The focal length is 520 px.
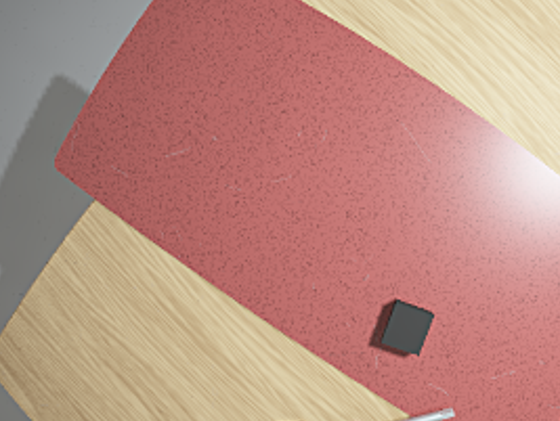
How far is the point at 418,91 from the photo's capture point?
0.374 m

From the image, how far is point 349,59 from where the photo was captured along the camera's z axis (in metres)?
0.384

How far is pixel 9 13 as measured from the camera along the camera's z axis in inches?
49.58

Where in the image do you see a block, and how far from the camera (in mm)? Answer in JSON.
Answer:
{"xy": [407, 327], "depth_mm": 357}

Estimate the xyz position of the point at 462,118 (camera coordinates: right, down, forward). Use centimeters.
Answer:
(13.2, -7.2, 36.7)

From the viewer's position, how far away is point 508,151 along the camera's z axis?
0.360 m

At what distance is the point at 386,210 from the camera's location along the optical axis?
377 millimetres

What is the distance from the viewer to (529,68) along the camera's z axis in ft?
1.179

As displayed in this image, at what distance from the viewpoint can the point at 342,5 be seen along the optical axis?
0.387 metres

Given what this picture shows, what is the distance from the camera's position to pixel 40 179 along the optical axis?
122.4cm

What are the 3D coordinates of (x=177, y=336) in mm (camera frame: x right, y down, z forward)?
(-85, 98, 409)
